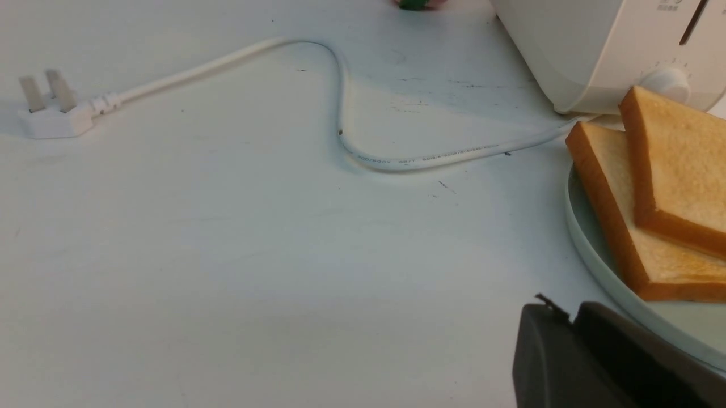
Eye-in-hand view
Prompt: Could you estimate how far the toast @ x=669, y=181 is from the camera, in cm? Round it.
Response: 28

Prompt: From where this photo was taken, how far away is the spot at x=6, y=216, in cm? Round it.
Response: 26

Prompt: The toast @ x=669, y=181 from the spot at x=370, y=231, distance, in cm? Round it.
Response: 16

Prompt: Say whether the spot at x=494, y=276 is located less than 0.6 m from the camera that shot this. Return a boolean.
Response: true

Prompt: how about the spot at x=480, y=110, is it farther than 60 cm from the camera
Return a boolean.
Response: false

